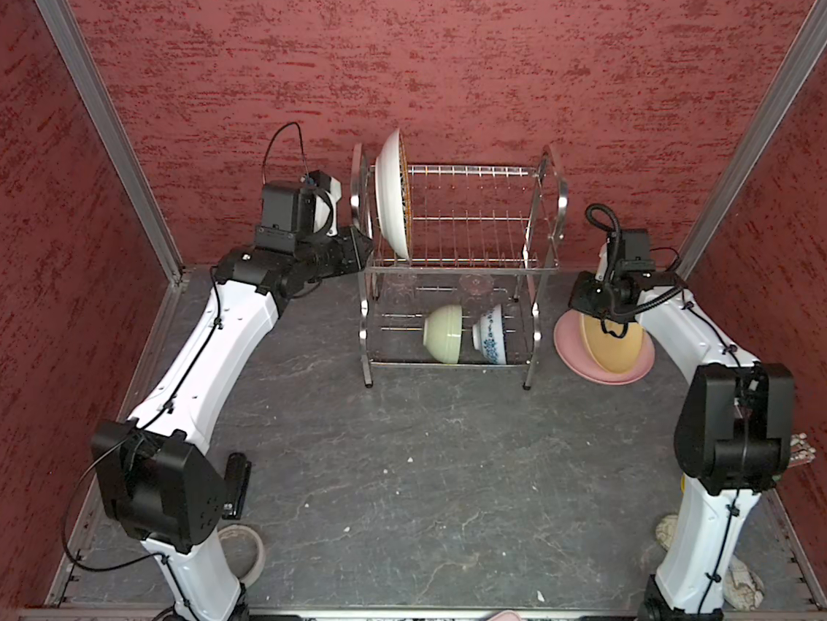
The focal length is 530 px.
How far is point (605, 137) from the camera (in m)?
0.997
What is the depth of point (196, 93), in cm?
94.0
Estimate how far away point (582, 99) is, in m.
0.940
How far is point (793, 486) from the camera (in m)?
0.921
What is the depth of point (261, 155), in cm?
102.7
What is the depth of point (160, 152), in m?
1.035
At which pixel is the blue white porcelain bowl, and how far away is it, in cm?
(488, 336), 94.6 cm
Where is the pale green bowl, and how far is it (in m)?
(441, 332), 0.948 m
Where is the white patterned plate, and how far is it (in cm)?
(389, 174), 74.9 cm
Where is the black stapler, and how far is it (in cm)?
(239, 467), 90.5 cm
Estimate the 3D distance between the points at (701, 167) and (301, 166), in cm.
80.3
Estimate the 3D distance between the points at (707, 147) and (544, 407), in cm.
59.5
